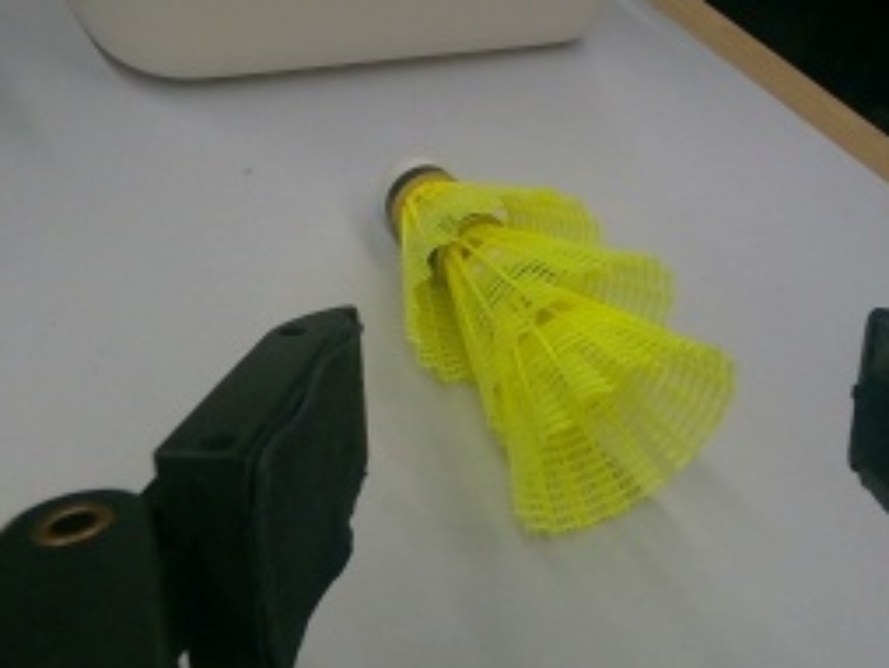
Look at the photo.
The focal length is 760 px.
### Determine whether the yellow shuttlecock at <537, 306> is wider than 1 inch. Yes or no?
Yes.

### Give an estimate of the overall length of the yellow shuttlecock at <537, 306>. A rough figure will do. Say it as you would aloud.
Four inches.

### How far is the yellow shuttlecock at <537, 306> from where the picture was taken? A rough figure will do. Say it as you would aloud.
Eight inches.

